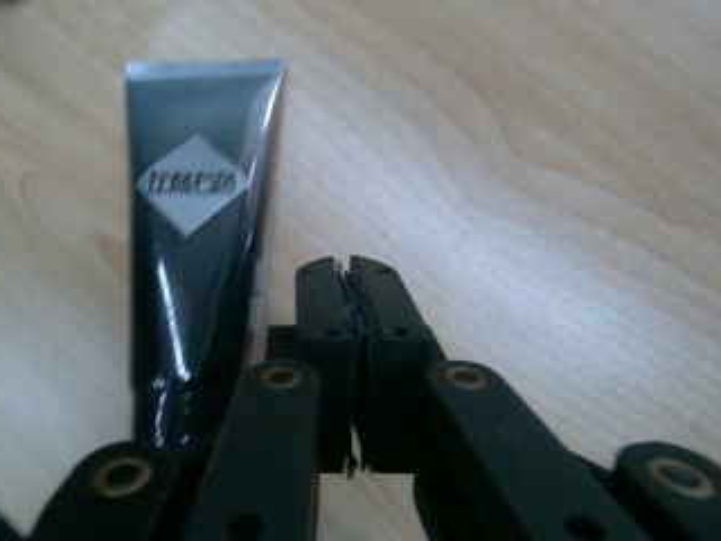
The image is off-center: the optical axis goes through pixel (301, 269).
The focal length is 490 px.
> Tell me the x, y and z of the tube as seen from the camera, in millimetres, with x forward, y right, z up.
(179, -36, 59)
> Write the position of the grey diamond label relative to the camera as x, y, z, in millimetres, using the axes x forward, y right, z up.
(167, -36, 30)
